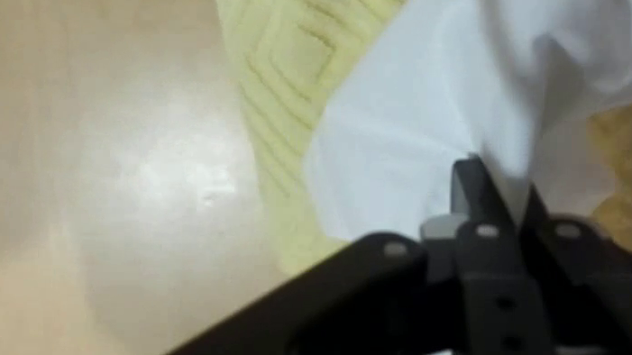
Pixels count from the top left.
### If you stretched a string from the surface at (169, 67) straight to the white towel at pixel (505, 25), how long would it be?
Roughly 7.8 inches

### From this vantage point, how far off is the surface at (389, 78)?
Roughly 6.9 inches

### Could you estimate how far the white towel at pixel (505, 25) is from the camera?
Roughly 5.9 inches

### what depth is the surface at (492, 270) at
Roughly 4.4 inches

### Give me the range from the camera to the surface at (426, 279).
Roughly 4.8 inches

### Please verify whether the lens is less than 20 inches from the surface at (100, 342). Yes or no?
Yes

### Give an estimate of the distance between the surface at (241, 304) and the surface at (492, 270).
Roughly 9.2 inches

